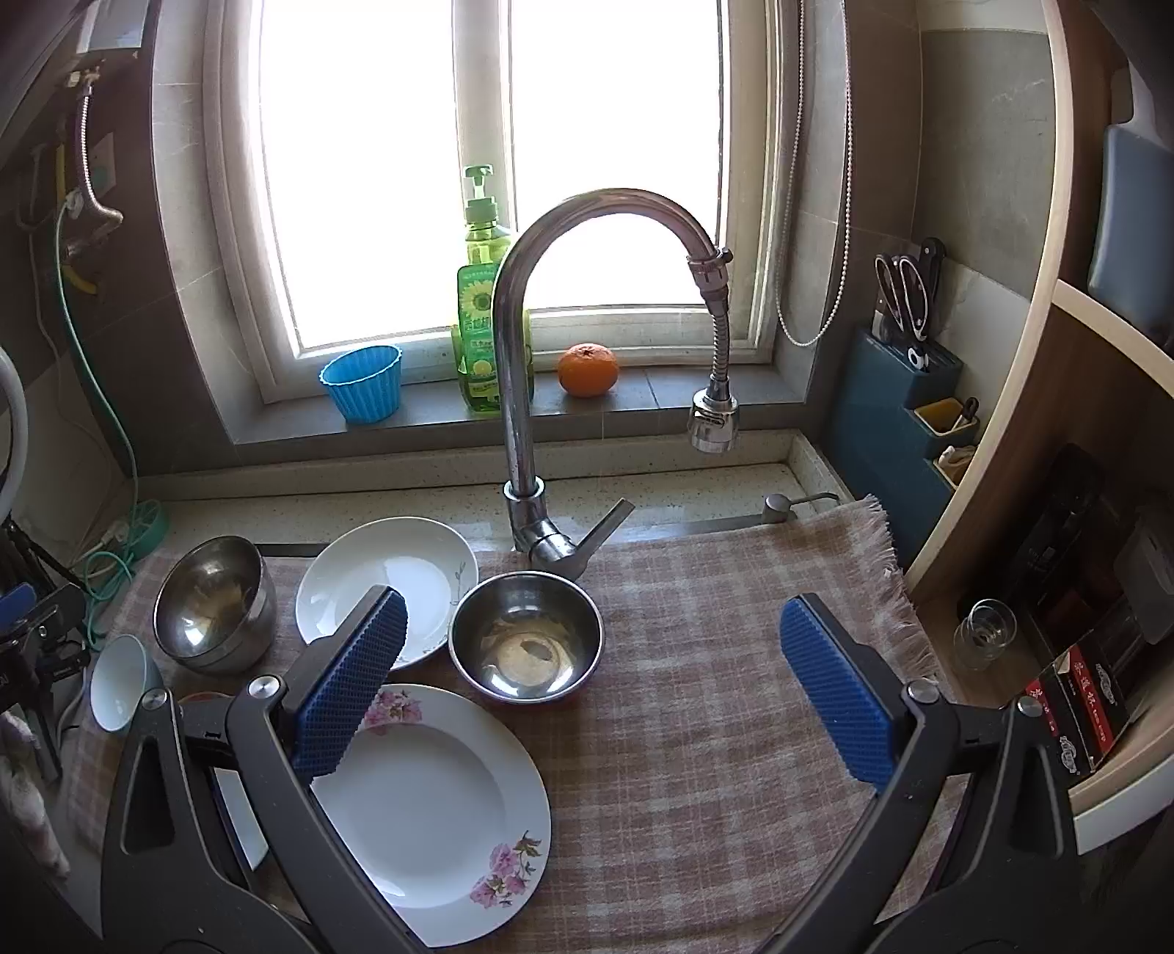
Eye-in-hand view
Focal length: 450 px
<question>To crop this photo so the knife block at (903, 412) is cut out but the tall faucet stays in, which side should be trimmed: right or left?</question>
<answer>Right</answer>
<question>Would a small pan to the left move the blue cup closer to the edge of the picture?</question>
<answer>No</answer>
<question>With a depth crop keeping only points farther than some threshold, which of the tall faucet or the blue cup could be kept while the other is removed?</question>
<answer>The blue cup</answer>
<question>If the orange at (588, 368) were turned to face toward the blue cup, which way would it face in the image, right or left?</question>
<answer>Left</answer>
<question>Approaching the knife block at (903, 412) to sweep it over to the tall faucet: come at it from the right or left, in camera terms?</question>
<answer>Right</answer>
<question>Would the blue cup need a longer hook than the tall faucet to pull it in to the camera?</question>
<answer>Yes</answer>
